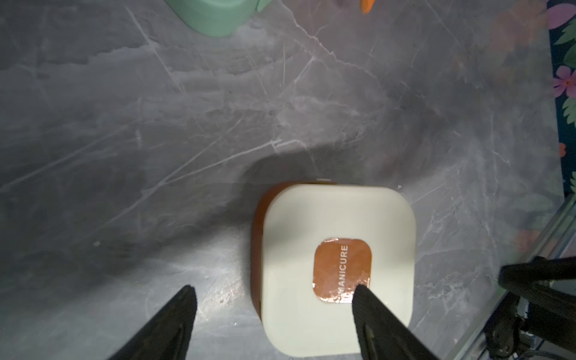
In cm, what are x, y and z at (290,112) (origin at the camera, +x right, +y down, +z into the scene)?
(0.9, -5.1, 16.1)

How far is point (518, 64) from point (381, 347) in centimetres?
50.0

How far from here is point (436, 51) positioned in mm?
239

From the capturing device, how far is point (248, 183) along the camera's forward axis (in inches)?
5.87

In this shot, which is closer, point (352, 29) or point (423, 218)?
point (352, 29)

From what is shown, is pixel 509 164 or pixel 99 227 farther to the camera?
pixel 509 164

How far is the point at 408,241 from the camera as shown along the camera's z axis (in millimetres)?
131

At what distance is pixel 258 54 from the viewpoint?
15.0 cm

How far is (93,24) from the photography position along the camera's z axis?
0.11 meters

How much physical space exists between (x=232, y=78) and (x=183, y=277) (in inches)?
5.21

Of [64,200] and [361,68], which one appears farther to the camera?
[361,68]

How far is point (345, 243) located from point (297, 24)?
0.16m

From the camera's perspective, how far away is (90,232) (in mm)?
114

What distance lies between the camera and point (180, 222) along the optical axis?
5.20 inches

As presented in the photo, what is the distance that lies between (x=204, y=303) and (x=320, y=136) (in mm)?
148

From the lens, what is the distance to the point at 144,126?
0.12m

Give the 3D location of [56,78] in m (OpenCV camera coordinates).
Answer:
(-0.118, -0.051, 0.107)

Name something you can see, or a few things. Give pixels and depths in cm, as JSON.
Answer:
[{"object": "cream case", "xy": [337, 233], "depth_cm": 12.1}, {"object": "mint green case", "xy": [214, 15], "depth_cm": 11.5}]
